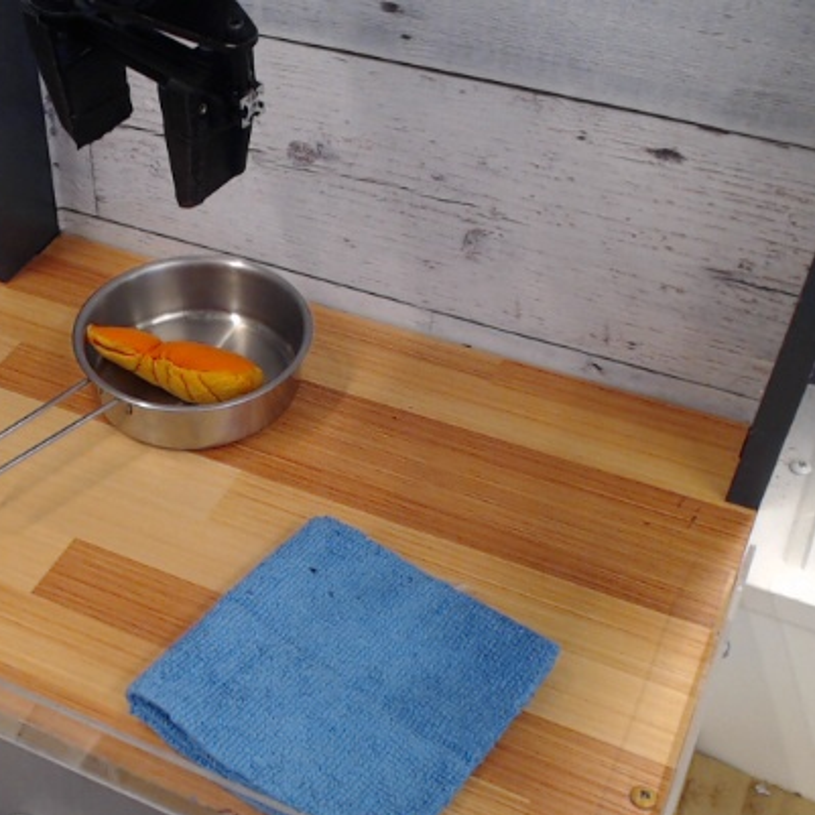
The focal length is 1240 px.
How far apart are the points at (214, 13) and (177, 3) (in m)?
0.01
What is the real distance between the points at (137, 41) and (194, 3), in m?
0.03
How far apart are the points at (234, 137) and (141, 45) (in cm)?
4.1
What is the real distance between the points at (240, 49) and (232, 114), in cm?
2.3
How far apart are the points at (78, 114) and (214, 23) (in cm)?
8.4
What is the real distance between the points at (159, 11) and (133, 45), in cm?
2.4
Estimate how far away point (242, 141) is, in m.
0.40
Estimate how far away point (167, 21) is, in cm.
35.8
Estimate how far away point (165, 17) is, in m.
0.36
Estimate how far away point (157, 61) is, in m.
0.38
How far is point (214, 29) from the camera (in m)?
0.35
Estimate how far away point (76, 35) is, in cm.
40.4
